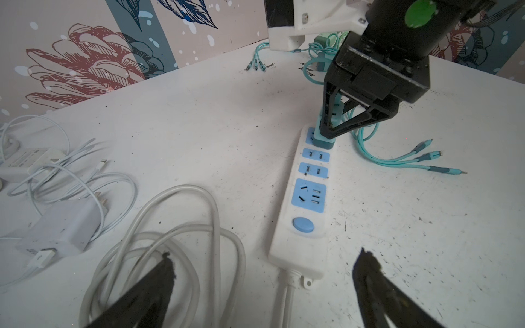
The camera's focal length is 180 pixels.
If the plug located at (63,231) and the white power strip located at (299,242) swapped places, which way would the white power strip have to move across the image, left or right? left
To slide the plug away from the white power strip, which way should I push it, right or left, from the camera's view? left
